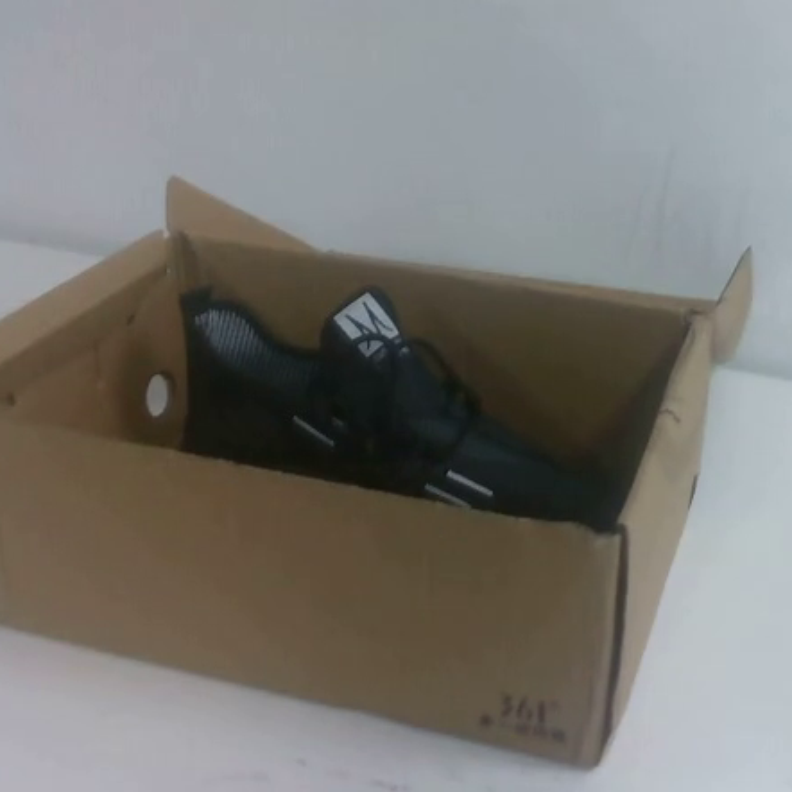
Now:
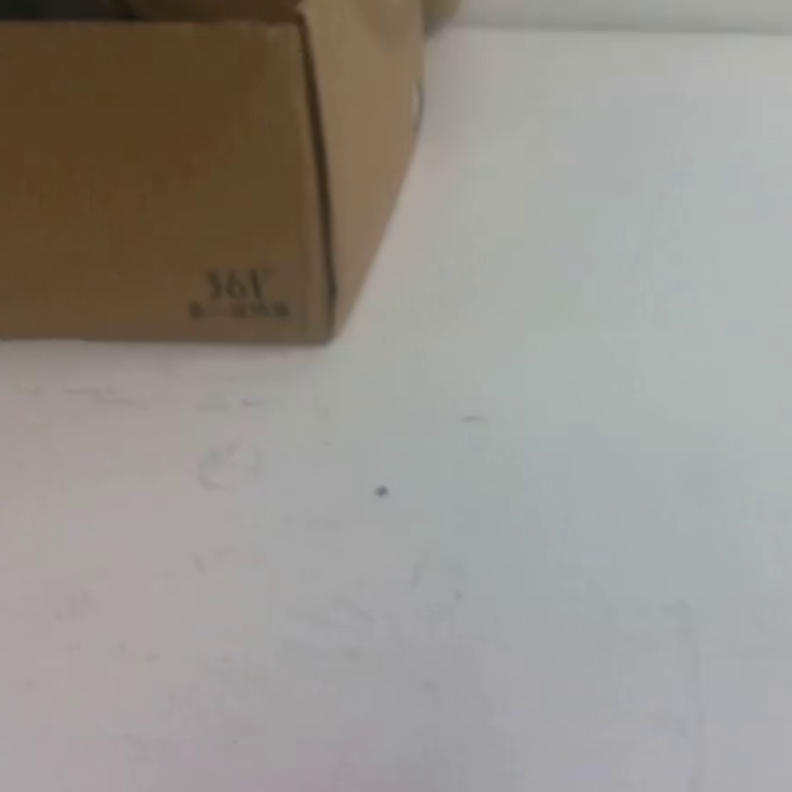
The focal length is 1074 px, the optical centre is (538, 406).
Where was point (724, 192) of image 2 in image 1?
out of view
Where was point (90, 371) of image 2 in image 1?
[387, 760]
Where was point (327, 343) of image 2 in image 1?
[593, 768]
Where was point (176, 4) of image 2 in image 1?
[495, 381]
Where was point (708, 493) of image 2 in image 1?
out of view
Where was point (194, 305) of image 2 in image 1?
[485, 716]
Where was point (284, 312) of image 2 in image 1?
[560, 738]
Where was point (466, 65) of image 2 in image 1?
[736, 418]
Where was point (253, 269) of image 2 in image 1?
[542, 702]
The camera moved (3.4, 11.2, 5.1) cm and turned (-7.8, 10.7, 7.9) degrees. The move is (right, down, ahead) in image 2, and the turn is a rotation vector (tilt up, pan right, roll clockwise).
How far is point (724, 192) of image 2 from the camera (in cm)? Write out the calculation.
Same point in image 1: out of view, so can't triangulate
Estimated depth ≈ 51.7 cm
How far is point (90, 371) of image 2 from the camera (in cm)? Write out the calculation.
Same point in image 1: (387, 760)
Lens distortion: small
Without the rotation = (387, 760) rotated by (7.8, -10.7, -7.9) degrees = (226, 646)
Parallax in y = 646 - 371 = 275 px
Pixels from centre = 646 - 406 = 240 px
Depth = (focal length * move down - pixels from centre * move ahead) / parallax = (1074 * 11.2 - 240 * 5.1) / 275 = (12028.8 - 1224) / 275 = 10804.8 / 275 = 39.3 cm
